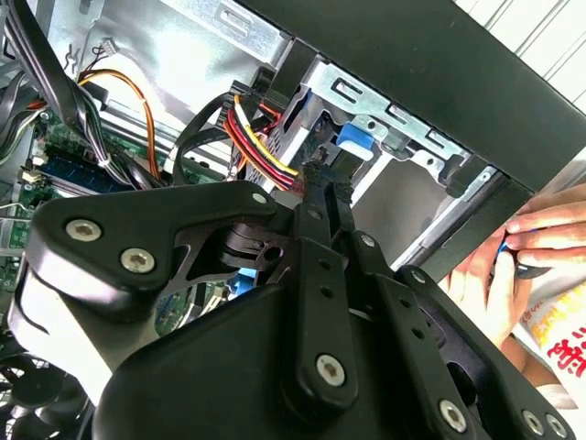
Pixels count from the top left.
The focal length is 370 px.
Of the point at (256, 338) and the point at (46, 159), the shallower in depth is the point at (256, 338).
The range from the camera to the point at (217, 350) is 66 millimetres.
Between the point at (222, 348) and the point at (443, 372), the distance is 45 millimetres.
Between the point at (462, 74) and the point at (331, 288), the more distant from the lens is the point at (462, 74).
Straight-line distance, the point at (256, 338) to the point at (46, 159): 288 millimetres.
